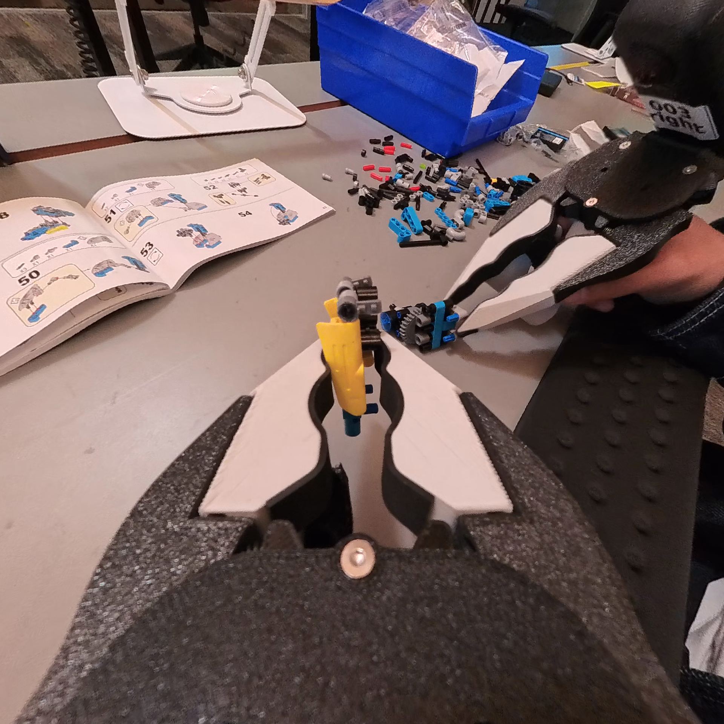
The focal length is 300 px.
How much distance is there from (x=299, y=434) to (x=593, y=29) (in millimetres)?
3611

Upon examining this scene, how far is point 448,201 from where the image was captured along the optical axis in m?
0.373

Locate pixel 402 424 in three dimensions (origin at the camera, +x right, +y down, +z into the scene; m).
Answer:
(0.011, 0.017, 0.083)

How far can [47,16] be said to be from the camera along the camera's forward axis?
220.1 cm

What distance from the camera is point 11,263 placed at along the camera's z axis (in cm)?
19.9

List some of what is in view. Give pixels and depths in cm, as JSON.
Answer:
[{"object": "sub-assembly", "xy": [421, 324], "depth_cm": 22.7}, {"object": "blue bin", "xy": [411, 82], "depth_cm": 40.2}, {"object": "grey counter", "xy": [157, 393], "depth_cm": 18.9}, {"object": "yellow-and-black brick assembly", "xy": [349, 352], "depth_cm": 10.8}, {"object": "black studded mat", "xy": [610, 451], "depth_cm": 19.0}]

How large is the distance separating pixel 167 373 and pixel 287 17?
4542 millimetres

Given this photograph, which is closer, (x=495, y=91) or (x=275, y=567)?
(x=275, y=567)

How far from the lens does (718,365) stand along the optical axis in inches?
9.02

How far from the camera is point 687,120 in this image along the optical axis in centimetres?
15.7

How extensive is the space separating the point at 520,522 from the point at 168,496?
7.4 centimetres

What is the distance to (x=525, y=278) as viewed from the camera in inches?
7.98

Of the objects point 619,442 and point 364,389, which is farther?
point 619,442

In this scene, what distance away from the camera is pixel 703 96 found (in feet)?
0.451

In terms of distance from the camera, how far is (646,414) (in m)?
0.209

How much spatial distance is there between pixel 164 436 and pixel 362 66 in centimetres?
54.6

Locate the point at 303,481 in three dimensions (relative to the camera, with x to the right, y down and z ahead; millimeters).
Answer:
(-13, 27, 68)

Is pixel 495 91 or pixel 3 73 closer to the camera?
pixel 495 91
